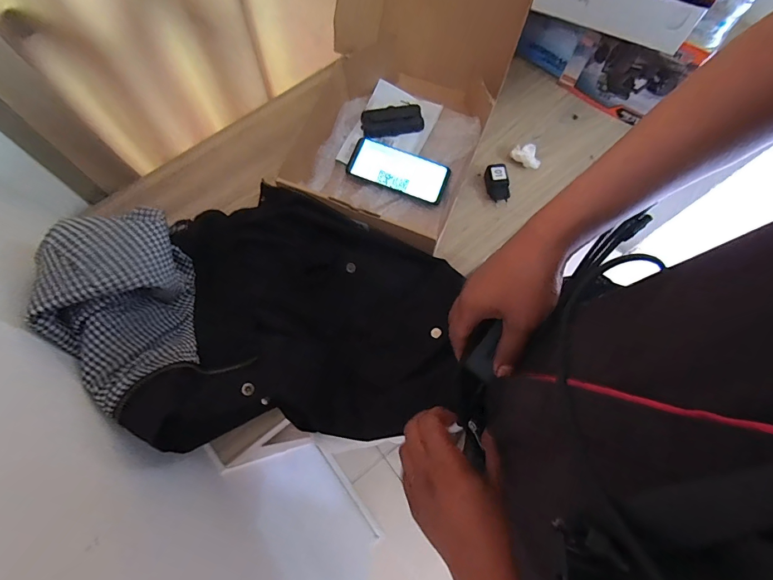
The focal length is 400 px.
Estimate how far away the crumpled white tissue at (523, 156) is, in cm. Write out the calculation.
Edges: (509, 155), (536, 155)
Real size ~ 4.9 cm
Apparent size = 536 - 509 = 27 px
Distance from the camera = focal length * real size / apparent size = 400 * 4.9 / 27 = 72.6 cm
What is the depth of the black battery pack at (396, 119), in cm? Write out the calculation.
Edges: (361, 126), (422, 116)
Real size ~ 11.4 cm
Apparent size = sqrt((422 - 361)**2 + (126 - 116)**2) = 62 px
Distance from the camera = focal length * real size / apparent size = 400 * 11.4 / 62 = 73.5 cm
